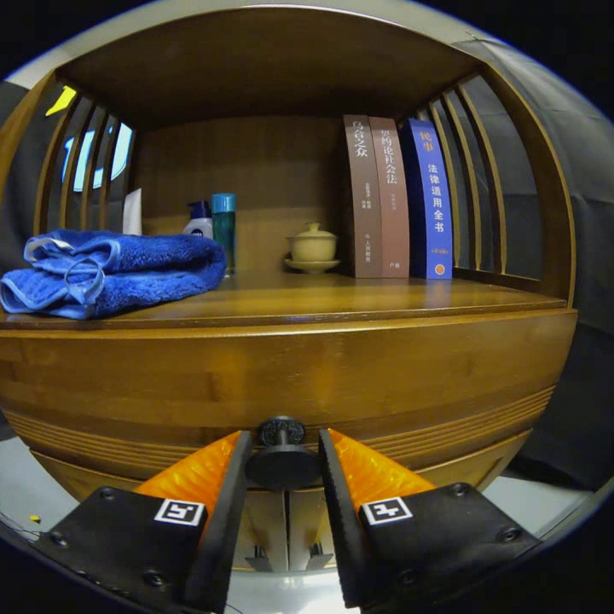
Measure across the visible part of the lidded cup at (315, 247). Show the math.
Physical size ≈ 6.9 cm
Edge pixels: (290, 250), (336, 245)
Apparent size = √((336 - 290)² + (250 - 245)²) = 46 px
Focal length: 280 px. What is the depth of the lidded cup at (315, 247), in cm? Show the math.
Depth = focal length × physical size / apparent size = 280 × 6.9 / 46 = 42.0 cm
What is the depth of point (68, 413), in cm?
13.6
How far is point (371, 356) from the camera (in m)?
0.140
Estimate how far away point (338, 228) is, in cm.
46.1
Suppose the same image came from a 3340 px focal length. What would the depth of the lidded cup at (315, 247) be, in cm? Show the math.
Depth = focal length × physical size / apparent size = 3340 × 6.9 / 46 = 501.0 cm
